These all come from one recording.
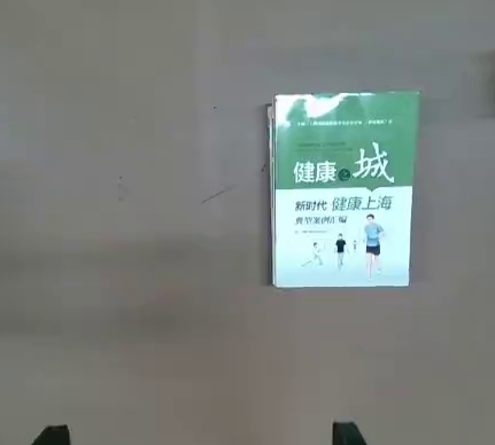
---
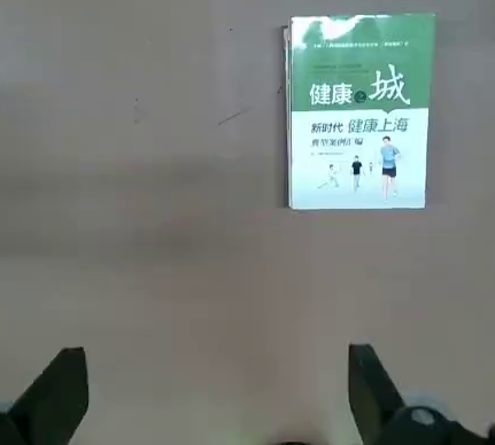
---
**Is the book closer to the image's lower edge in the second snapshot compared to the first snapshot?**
no

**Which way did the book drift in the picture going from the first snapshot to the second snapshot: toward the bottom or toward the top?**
toward the top

